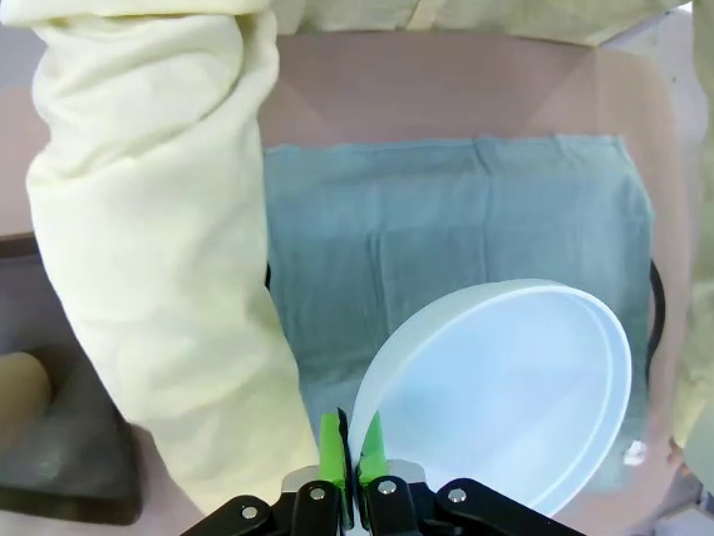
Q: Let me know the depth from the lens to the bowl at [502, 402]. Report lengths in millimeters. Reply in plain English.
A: The bowl at [502, 402] appears at a camera distance of 176 millimetres.
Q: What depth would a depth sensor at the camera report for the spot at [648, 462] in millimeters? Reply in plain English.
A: The depth of the spot at [648, 462] is 440 millimetres.
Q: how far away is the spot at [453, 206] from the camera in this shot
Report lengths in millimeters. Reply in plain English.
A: The estimated depth of the spot at [453, 206] from the camera is 378 millimetres.
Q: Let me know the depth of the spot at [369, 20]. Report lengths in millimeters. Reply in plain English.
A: The distance from the camera to the spot at [369, 20] is 358 millimetres.
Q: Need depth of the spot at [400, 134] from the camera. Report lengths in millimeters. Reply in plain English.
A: By my estimate, the spot at [400, 134] is 387 millimetres from the camera.
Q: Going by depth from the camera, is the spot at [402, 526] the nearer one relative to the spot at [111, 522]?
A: yes
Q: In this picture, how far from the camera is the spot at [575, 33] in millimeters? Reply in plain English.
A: Looking through the camera, the spot at [575, 33] is about 379 millimetres away.
